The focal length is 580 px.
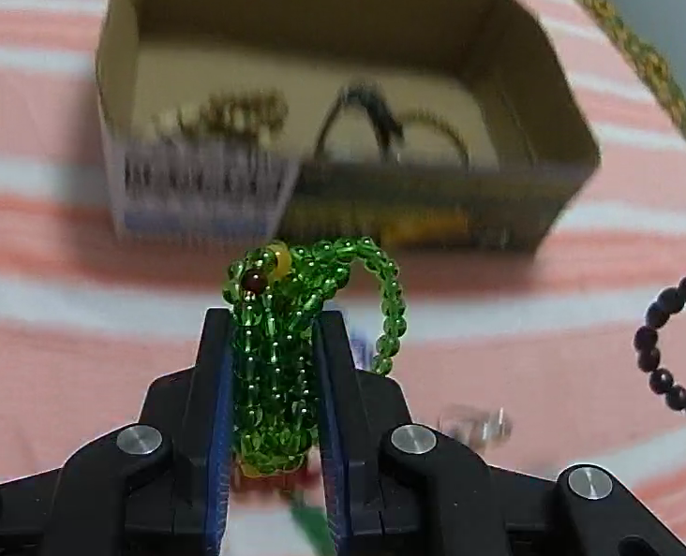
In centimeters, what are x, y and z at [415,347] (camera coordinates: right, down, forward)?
(4.1, 3.9, 32.1)

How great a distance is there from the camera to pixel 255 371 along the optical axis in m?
0.109

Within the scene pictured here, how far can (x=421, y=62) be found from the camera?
463mm

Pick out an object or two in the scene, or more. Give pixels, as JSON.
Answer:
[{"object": "bunched green glass-bead bracelet", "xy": [275, 358]}]

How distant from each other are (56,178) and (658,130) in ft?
1.907

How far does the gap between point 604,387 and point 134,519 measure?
341 millimetres

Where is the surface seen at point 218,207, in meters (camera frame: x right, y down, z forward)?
(-0.063, -0.035, 0.287)

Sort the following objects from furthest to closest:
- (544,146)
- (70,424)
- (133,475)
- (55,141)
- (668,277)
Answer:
1. (668,277)
2. (544,146)
3. (55,141)
4. (70,424)
5. (133,475)

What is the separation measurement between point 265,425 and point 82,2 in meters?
0.426

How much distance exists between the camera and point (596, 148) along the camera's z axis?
1.093 feet

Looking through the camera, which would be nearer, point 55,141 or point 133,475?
point 133,475

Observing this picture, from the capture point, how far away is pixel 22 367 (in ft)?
0.797

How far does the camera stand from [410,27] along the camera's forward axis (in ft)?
1.415

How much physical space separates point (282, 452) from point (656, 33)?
249.6 cm

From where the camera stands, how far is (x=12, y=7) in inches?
14.49

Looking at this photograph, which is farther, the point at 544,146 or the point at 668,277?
the point at 668,277

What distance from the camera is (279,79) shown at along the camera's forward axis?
1.322ft

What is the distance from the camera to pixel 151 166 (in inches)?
9.97
